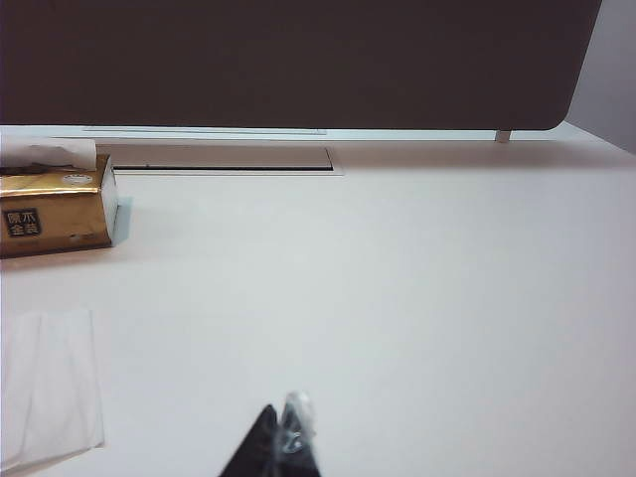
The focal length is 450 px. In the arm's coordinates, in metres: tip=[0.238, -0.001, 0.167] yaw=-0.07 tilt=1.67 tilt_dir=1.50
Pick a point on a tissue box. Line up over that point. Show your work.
Tissue box: pixel (55, 213)
Spot straight below the gripper: below the picture
Offset right in the picture ≈ -0.230 m
Offset up in the picture ≈ 0.297 m
Picture right, in the arm's axes = (cos(yaw), sin(yaw)) = (cos(-0.07), sin(-0.07)) = (0.998, -0.070)
Picture up, in the arm's axes = (-sin(yaw), cos(yaw)) = (0.070, 0.998)
Move = offset right · picture right + offset up · picture up = -0.230 · (0.998, -0.070) + 0.297 · (0.070, 0.998) = (-0.209, 0.313) m
Target = tip + move = (0.238, -0.001) + (-0.209, 0.313) = (0.029, 0.312) m
Distance to move = √((-0.209)² + 0.313²) = 0.376 m
Lined up already (within 0.02 m)? 0.376 ≥ 0.02, so no
